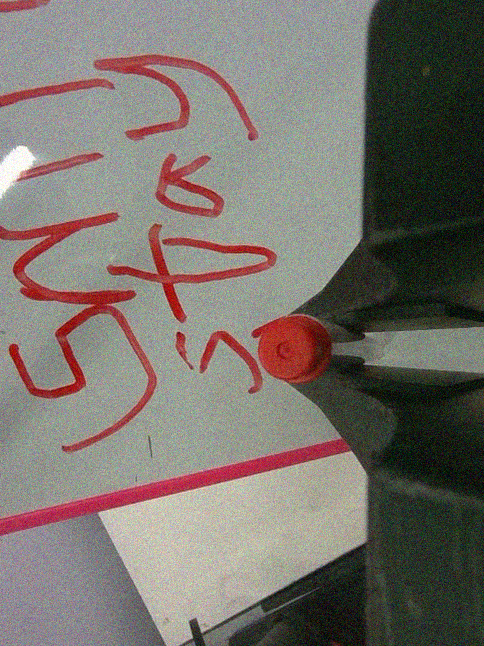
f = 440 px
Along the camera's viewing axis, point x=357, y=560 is 0.301 m out.
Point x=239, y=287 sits 0.164 m from the camera.
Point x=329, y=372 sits 0.104 m from the camera.
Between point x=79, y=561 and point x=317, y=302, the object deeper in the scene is point x=79, y=561.
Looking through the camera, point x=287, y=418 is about 0.169 m away.
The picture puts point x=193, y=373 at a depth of 0.161 m.
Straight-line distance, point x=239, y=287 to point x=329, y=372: 0.069 m.
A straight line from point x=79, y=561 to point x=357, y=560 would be 0.425 m long.
